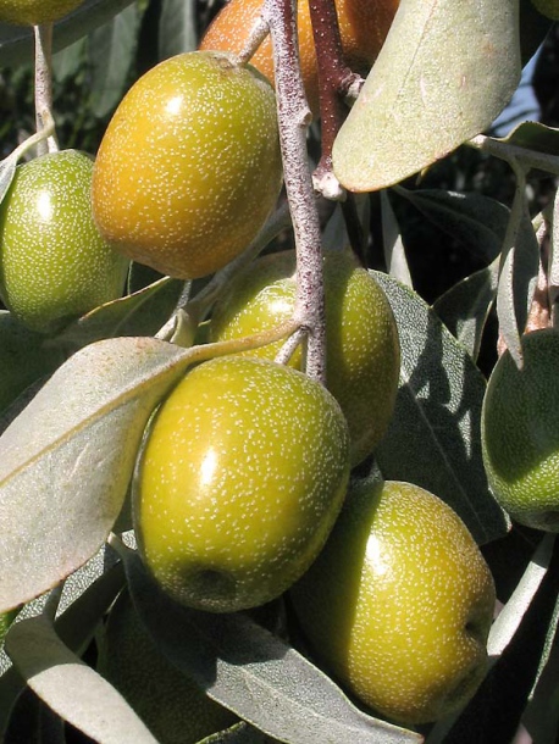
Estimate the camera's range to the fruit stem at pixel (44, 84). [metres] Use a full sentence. From where the picture was taken, the fruit stem at pixel (44, 84) is about 0.126 m away.
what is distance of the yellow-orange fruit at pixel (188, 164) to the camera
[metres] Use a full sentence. The yellow-orange fruit at pixel (188, 164) is at a depth of 0.106 m.
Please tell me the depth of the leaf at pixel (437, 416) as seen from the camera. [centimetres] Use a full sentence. The leaf at pixel (437, 416) sits 12.5 cm from the camera.
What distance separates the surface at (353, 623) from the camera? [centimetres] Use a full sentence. The camera is separated from the surface at (353, 623) by 10.4 cm.
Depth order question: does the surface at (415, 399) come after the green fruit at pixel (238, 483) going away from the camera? Yes
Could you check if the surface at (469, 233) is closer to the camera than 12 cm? No
